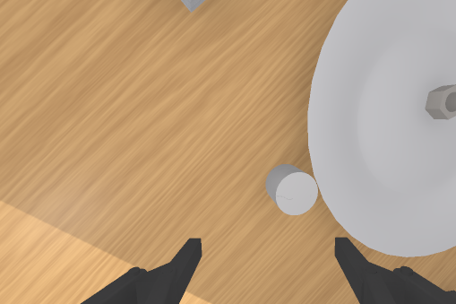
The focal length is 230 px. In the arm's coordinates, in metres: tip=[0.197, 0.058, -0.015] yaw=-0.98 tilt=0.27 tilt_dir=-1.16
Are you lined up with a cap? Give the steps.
Cap: at (291, 189)
Going straight down, the gripper lands at: (249, 209)
Gap right in the picture ~ 0.026 m
Gap up in the picture ~ 0.024 m
Picture right, in the arm's axes = (cos(yaw), sin(yaw)) = (cos(-0.98), sin(-0.98)) = (0.557, -0.830)
Picture up, in the arm's axes = (-sin(yaw), cos(yaw)) = (0.830, 0.557)
Move = gap right * picture right + gap up * picture up = 0.026 * (0.557, -0.830) + 0.024 * (0.830, 0.557) = (0.034, -0.008) m
New position = tip + move = (0.197, 0.058) + (0.034, -0.008) = (0.231, 0.050) m
Distance to move = sqrt(0.034**2 + (-0.008)**2) = 0.035 m
Lined up (within 0.02 m)? 0.035 >= 0.02, so no
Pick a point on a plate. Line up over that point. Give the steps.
Plate: at (389, 79)
Going straight down, the gripper lands at: (249, 209)
Gap right in the picture ~ 0.123 m
Gap up in the picture ~ 0.102 m
Picture right, in the arm's axes = (cos(yaw), sin(yaw)) = (cos(-0.98), sin(-0.98)) = (0.557, -0.830)
Picture up, in the arm's axes = (-sin(yaw), cos(yaw)) = (0.830, 0.557)
Move = gap right * picture right + gap up * picture up = 0.123 * (0.557, -0.830) + 0.102 * (0.830, 0.557) = (0.153, -0.045) m
New position = tip + move = (0.197, 0.058) + (0.153, -0.045) = (0.350, 0.013) m
Distance to move = sqrt(0.153**2 + (-0.045)**2) = 0.159 m
Lined up before moving (within 0.02 m)? 0.159 >= 0.02, so no
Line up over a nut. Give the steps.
Nut: at (451, 103)
Going straight down, the gripper lands at: (249, 209)
Gap right in the picture ~ 0.184 m
Gap up in the picture ~ 0.081 m
Picture right, in the arm's axes = (cos(yaw), sin(yaw)) = (cos(-0.98), sin(-0.98)) = (0.557, -0.830)
Picture up, in the arm's axes = (-sin(yaw), cos(yaw)) = (0.830, 0.557)
Move = gap right * picture right + gap up * picture up = 0.184 * (0.557, -0.830) + 0.081 * (0.830, 0.557) = (0.170, -0.108) m
New position = tip + move = (0.197, 0.058) + (0.170, -0.108) = (0.367, -0.050) m
Distance to move = sqrt(0.170**2 + (-0.108)**2) = 0.201 m
Lined up before moving (within 0.02 m)? 0.201 >= 0.02, so no
